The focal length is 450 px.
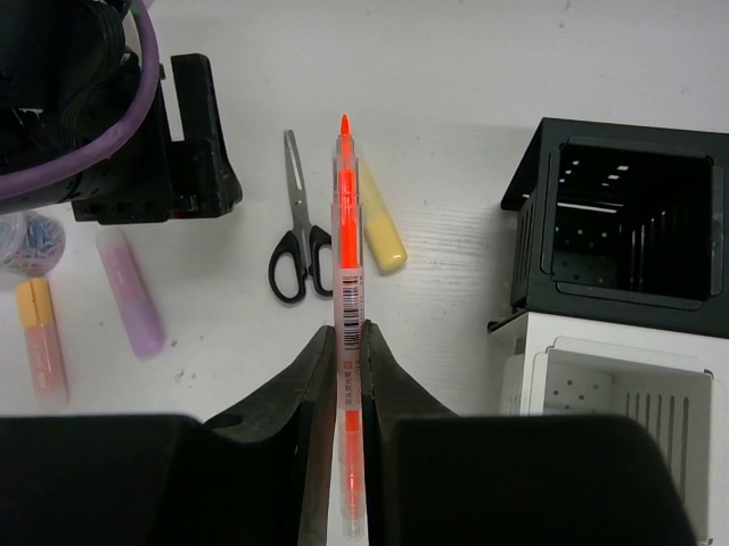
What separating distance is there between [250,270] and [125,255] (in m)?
0.110

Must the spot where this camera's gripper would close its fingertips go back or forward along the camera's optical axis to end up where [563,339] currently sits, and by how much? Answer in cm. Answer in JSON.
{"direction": "forward", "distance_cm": 7.0}

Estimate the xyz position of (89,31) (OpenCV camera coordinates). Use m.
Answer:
(-0.105, -0.092, 0.168)

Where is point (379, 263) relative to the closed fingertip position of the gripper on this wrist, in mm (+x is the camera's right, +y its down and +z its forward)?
(16, -29, 208)

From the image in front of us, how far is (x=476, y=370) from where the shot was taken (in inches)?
13.57

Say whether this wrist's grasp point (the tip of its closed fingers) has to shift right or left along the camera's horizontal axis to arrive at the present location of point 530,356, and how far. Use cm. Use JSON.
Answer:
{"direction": "right", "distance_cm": 8.5}

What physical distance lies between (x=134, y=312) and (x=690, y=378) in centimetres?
38.3

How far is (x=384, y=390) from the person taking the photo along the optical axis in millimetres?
90

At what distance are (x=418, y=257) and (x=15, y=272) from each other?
351mm

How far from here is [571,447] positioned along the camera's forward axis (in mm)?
34

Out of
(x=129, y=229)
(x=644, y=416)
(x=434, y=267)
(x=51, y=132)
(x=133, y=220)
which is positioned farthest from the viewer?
(x=129, y=229)

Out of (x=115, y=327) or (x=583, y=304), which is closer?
(x=583, y=304)

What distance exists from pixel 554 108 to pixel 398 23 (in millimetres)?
164

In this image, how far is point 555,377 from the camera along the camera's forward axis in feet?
1.041

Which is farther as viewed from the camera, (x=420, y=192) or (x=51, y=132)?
(x=420, y=192)

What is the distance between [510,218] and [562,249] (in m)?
0.050

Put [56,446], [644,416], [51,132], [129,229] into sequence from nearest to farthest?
[56,446] → [51,132] → [644,416] → [129,229]

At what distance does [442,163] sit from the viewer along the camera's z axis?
38.2cm

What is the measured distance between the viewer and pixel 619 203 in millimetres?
296

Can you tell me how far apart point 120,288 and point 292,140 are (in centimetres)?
19.4

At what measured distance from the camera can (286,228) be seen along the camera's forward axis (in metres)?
0.385

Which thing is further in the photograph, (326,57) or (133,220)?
(326,57)

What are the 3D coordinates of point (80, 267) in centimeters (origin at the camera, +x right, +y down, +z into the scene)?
(-25.6, -0.7, 39.8)

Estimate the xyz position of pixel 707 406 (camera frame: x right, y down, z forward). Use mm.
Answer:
(159, 61, 207)

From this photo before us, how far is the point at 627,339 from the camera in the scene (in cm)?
21.7

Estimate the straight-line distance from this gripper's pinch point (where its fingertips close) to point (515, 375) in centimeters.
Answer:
14.3

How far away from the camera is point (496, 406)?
338 mm
